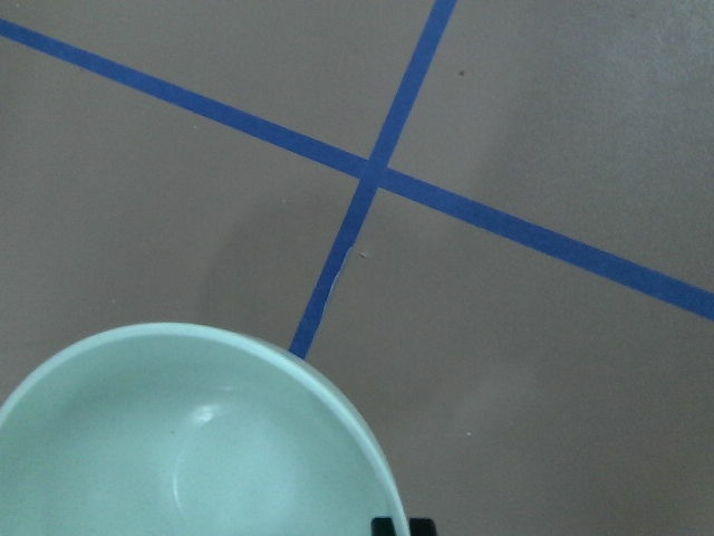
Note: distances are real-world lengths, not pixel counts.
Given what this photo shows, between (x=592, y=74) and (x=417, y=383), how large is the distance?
6.11 inches

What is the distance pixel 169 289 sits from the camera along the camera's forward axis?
0.915 feet

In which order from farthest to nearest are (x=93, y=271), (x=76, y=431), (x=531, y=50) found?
(x=93, y=271) → (x=531, y=50) → (x=76, y=431)

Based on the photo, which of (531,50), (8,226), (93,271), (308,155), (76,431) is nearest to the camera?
(76,431)

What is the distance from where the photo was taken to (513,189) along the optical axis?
0.746ft

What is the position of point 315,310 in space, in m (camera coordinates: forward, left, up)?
(0.253, 0.021, -0.022)

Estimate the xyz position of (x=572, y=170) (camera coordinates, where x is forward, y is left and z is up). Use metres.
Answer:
(0.220, -0.092, 0.041)

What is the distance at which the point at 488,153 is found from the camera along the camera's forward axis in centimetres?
23.1

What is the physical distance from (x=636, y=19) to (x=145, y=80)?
0.812 feet

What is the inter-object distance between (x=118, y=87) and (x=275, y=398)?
21.2 cm

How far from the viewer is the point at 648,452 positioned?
20.8cm

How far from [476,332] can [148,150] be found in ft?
0.662

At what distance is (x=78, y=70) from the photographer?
30.5 centimetres

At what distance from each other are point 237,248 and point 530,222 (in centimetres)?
14.5

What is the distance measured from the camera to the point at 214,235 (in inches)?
10.69

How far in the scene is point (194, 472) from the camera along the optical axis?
19.7cm

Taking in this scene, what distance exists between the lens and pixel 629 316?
21.2cm

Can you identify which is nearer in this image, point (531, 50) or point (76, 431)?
point (76, 431)

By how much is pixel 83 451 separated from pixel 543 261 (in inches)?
7.68

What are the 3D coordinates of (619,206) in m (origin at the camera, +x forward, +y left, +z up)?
(0.214, -0.109, 0.025)

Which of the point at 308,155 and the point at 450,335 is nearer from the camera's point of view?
the point at 450,335

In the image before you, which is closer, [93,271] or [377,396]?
[377,396]

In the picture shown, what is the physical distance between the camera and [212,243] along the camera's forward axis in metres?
0.272
